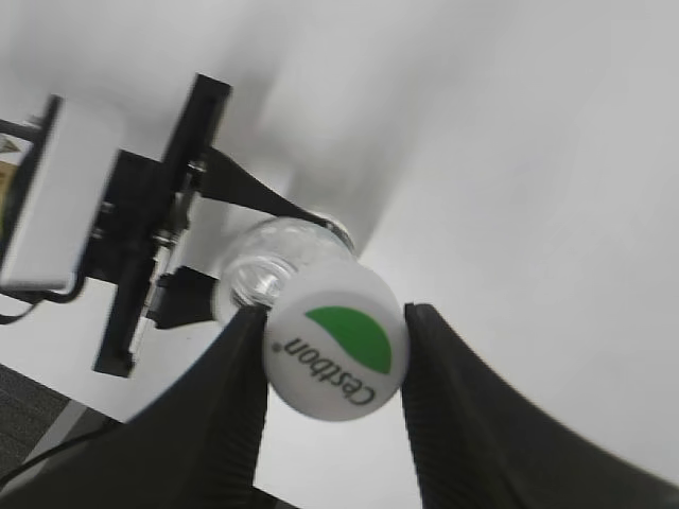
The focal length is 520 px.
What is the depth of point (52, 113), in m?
0.180
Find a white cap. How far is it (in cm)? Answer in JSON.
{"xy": [335, 336], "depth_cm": 10.8}
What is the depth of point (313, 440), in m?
0.360
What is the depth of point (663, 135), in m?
0.321
